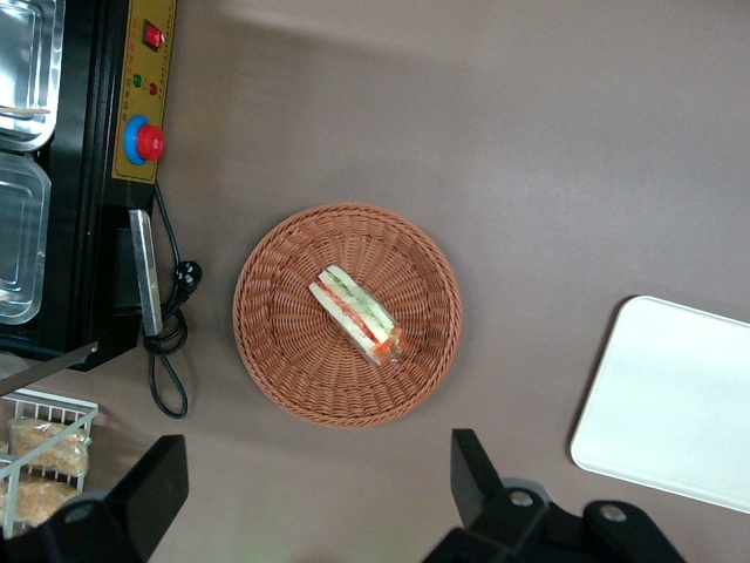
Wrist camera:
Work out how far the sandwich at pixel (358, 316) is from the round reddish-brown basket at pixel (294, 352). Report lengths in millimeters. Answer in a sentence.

The real-world distance between the sandwich at pixel (358, 316) and the round reddish-brown basket at pixel (294, 352) is approximately 116 mm.

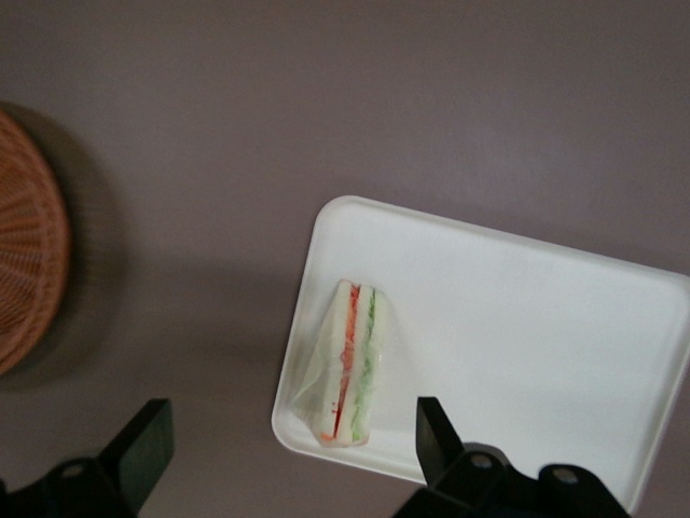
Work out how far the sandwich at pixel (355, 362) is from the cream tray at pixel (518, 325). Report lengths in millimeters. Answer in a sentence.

The real-world distance between the sandwich at pixel (355, 362) and the cream tray at pixel (518, 325) is approximately 166 mm.

